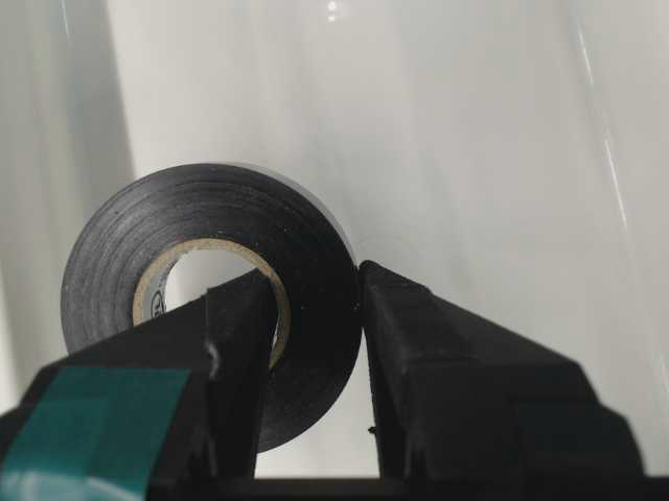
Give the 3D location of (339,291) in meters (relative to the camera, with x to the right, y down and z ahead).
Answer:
(0.002, 0.007, 0.147)

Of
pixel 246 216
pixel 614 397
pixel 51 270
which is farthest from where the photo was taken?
pixel 614 397

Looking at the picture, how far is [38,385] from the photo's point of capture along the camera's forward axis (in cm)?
8.2

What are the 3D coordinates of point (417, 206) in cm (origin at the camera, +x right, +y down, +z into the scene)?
(2.9, -1.8, 22.4)

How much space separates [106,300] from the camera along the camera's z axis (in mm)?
152

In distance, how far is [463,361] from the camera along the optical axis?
92 mm

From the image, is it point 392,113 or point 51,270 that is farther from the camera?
point 392,113

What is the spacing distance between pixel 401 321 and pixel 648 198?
15.6cm

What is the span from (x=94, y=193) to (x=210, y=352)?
0.13 m

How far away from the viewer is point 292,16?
0.742 ft

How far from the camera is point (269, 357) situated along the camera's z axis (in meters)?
0.14

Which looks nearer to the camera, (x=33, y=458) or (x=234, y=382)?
(x=33, y=458)

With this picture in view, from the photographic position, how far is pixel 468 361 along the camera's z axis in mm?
92

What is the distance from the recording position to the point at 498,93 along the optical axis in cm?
23.4

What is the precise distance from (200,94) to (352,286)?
10.4cm

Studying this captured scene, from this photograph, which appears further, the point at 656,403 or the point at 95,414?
the point at 656,403

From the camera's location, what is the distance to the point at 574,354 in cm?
22.7

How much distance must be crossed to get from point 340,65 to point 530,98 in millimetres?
67

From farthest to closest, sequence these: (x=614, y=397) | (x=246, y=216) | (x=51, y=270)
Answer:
1. (x=614, y=397)
2. (x=51, y=270)
3. (x=246, y=216)

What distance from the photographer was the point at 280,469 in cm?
20.8

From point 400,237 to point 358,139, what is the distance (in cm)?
3.5

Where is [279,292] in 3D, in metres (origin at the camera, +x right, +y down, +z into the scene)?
(-0.011, 0.007, 0.148)

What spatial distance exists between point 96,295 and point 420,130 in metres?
0.12
